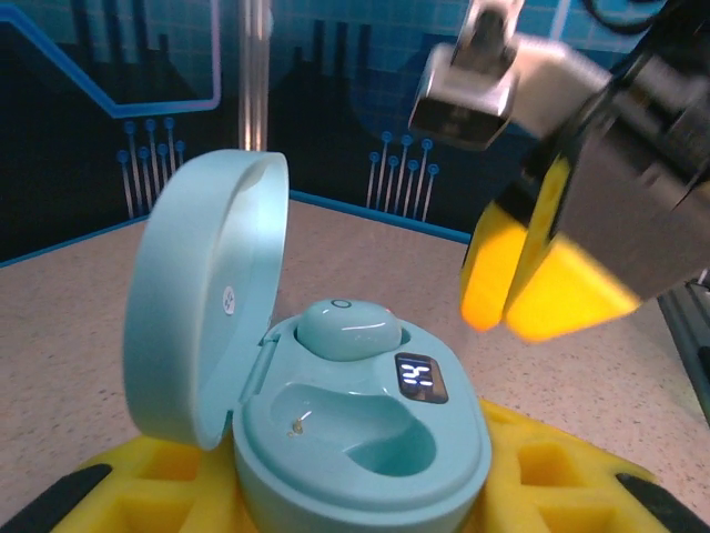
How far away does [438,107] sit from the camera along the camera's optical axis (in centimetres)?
18.9

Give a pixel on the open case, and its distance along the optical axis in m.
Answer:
[357, 450], 0.067 m

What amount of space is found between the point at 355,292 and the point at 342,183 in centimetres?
36.7

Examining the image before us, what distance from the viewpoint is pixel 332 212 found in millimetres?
753

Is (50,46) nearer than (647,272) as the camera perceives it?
No

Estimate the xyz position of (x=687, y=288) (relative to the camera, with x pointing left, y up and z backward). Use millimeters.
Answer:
(-481, -32, -618)

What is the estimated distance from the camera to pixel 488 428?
7.1cm

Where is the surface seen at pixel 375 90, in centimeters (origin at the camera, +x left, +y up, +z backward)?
(-3.5, 29.8, -73.3)

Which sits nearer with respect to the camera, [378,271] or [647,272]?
[647,272]

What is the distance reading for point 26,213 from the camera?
0.52 m

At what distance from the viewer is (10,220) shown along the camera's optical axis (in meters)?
0.51

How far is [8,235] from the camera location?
0.51 metres

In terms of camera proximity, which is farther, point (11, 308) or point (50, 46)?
point (50, 46)

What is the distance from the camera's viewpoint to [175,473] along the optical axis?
6.8cm

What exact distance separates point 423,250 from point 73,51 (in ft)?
1.71

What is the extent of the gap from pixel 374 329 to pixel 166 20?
0.72 metres

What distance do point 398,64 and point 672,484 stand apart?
2.117 feet

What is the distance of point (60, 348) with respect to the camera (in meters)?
0.37
